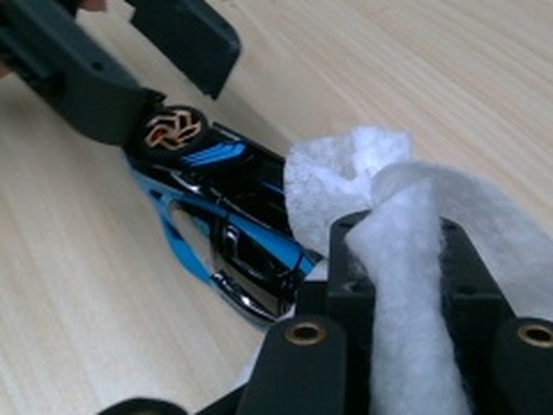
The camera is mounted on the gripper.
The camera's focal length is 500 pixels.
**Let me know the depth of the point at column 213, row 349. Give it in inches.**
7.1 inches

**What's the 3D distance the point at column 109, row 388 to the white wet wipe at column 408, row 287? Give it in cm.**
13.4 centimetres

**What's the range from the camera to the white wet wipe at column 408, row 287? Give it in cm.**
7.7 centimetres

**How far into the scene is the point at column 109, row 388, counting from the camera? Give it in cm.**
17.5 centimetres

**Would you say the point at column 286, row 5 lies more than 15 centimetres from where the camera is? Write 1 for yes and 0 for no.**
1

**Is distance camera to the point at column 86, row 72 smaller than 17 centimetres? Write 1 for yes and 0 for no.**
1

